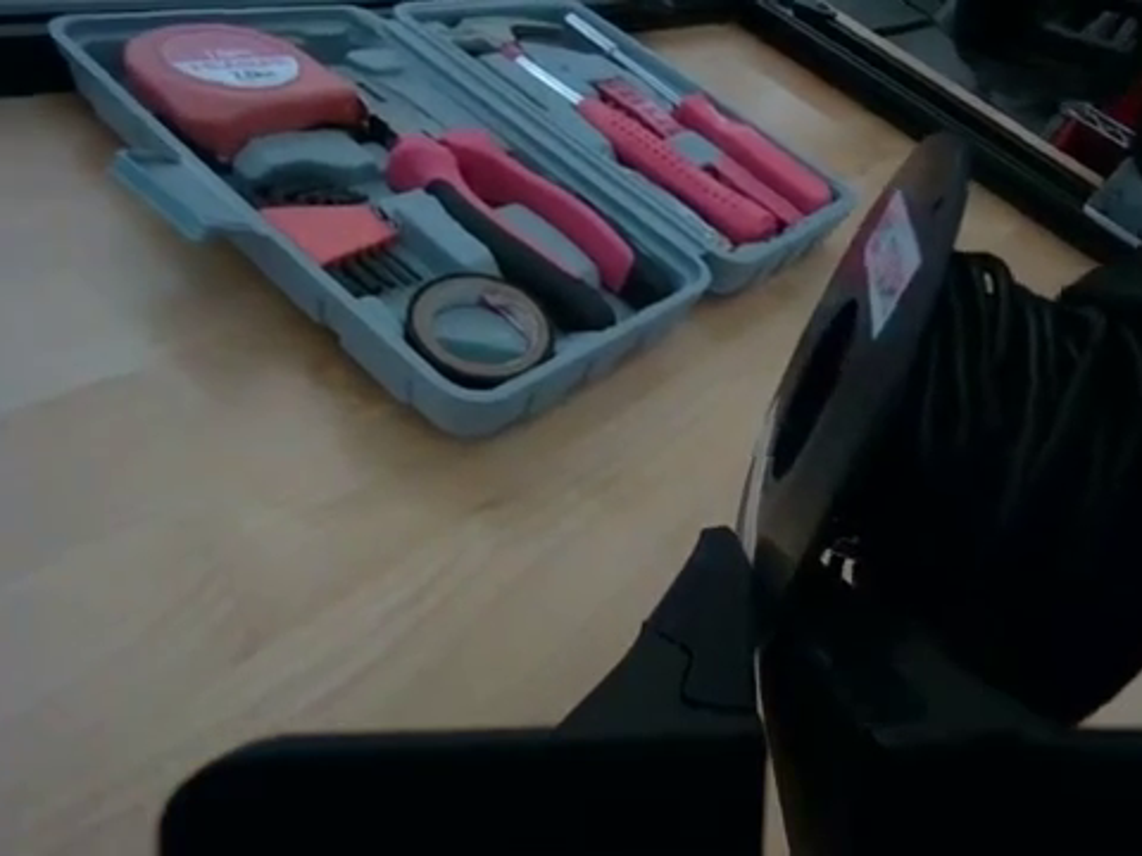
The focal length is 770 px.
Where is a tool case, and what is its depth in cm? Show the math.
Pixel: (431, 177)
Opposite edges: (69, 66), (679, 322)
Apparent span = sqrt((679 - 69)^2 + (322 - 66)^2) = 662 px
True span: about 21.4 cm
Distance = focal length * true span / apparent span = 770 * 21.4 / 662 = 24.9 cm
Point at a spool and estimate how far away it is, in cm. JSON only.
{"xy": [1002, 502], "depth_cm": 10.0}
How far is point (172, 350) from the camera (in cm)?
21.3
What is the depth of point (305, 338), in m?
0.233
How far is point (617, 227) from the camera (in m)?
0.297
